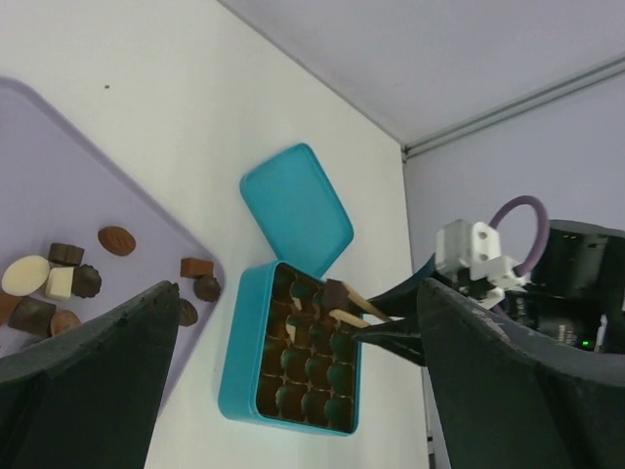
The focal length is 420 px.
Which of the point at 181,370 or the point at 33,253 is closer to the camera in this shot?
the point at 33,253

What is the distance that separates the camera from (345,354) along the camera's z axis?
0.58 m

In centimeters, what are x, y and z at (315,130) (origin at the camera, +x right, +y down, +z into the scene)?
(0.6, -18.1, 73.7)

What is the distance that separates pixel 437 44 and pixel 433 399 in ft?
2.19

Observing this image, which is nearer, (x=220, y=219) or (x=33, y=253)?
(x=33, y=253)

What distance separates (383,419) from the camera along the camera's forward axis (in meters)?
0.68

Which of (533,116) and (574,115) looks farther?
(533,116)

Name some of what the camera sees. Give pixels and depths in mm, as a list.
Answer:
- lavender tray [9,156]: 360 mm
- teal lid [297,210]: 641 mm
- dark square chocolate [333,293]: 396 mm

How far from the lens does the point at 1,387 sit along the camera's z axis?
6.1cm

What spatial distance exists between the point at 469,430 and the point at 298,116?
25.86 inches

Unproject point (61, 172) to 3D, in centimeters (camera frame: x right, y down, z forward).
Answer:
(-23.8, -5.9, 39.1)

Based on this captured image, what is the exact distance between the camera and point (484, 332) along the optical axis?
9.5 centimetres

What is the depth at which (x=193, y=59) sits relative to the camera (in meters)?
0.56

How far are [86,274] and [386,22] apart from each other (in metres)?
0.61

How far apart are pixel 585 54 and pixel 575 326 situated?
649mm

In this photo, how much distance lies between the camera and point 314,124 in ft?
2.43

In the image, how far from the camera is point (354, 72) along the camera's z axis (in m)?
0.81

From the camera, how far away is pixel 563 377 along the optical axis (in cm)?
6.7
